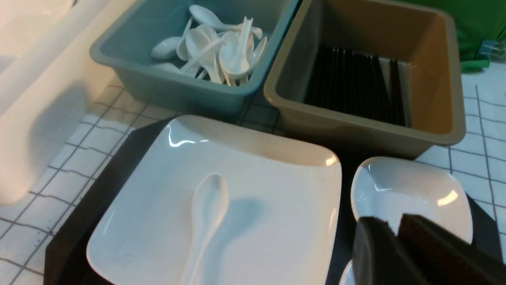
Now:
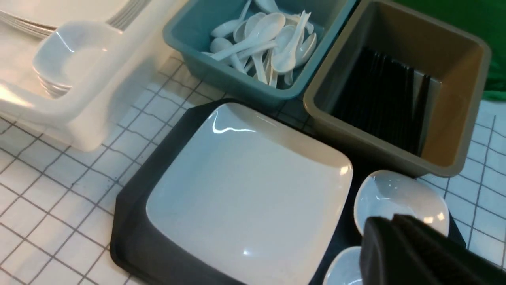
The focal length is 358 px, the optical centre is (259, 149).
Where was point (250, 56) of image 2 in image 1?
[199, 65]
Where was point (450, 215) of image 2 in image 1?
[467, 194]
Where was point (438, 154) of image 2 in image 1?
[431, 127]
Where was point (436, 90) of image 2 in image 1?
[407, 72]
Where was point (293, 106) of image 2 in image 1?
[257, 112]
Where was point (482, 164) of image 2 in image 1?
[480, 135]
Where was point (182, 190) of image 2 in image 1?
[134, 227]
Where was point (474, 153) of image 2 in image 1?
[468, 125]
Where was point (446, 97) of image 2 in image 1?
[420, 75]
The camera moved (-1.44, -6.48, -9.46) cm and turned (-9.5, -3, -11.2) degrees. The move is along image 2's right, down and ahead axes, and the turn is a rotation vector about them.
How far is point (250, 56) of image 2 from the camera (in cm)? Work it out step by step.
In image 1: (199, 65)
Lens distortion: small
Corrected for the turn = (199, 65) rotated by (9.5, 3, 11.2) degrees = (239, -9)
Shift in y = -9 - 56 = -65 px
Pixels from centre = -9 - 149 = -158 px
Depth = (focal length * move down - pixels from centre * move ahead) / shift = (358 * (-6.48) - (-158) * (-9.46)) / (-65) = (-2319.84 - 1494.68) / (-65) = -3814.52 / (-65) = 58.7 cm
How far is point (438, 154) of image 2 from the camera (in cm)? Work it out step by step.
In image 1: (431, 127)
Lens distortion: small
Corrected for the turn = (431, 127) rotated by (9.5, 3, 11.2) degrees = (465, 103)
Shift in y = 103 - 154 = -51 px
Pixels from centre = 103 - 149 = -46 px
Depth = (focal length * move down - pixels from centre * move ahead) / shift = (358 * (-6.48) - (-46) * (-9.46)) / (-51) = (-2319.84 - 435.16) / (-51) = -2755 / (-51) = 54.0 cm
